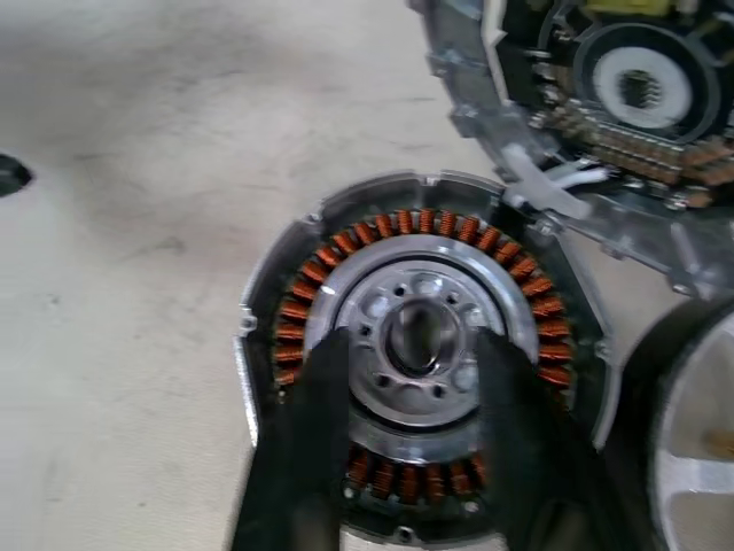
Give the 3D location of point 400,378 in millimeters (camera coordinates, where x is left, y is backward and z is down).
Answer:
(-10, -112, 26)

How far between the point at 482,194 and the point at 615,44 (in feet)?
0.181

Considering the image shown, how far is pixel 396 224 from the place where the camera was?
0.127m

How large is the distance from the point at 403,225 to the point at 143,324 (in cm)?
9.4

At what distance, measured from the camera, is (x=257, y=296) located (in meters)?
0.120

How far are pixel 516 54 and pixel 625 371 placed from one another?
0.246 ft

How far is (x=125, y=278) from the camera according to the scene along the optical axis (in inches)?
6.26

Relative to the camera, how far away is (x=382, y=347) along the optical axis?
0.379 feet

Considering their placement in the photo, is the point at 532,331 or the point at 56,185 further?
the point at 56,185

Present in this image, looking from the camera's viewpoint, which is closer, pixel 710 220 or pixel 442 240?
pixel 710 220

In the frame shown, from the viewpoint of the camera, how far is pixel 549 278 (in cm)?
11.8

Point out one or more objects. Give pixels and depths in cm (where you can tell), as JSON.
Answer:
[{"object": "spoked rotor", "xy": [688, 449]}, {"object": "motor housing", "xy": [401, 224], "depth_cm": 12.6}]

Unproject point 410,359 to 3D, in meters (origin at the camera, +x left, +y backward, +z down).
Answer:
(-0.012, -0.115, 0.022)

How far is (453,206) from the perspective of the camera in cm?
13.0

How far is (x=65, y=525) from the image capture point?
0.131 meters

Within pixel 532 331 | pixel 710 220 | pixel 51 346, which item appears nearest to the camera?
pixel 710 220

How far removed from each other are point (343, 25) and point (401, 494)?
0.609 feet

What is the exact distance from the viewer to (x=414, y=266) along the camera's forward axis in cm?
12.1
